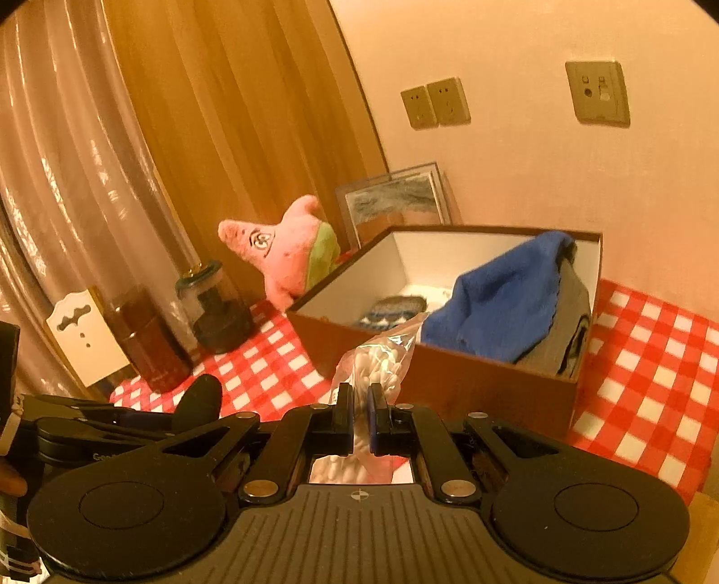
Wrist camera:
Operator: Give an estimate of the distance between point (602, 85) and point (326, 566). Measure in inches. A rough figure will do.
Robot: 20 inches.
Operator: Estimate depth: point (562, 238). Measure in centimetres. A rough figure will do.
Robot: 35 centimetres.
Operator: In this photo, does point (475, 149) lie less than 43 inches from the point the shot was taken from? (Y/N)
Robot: Y.
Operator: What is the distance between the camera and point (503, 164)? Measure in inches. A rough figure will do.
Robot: 20 inches.
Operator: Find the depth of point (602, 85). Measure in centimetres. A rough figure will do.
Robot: 28 centimetres.
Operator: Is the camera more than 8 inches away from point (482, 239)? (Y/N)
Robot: Y.
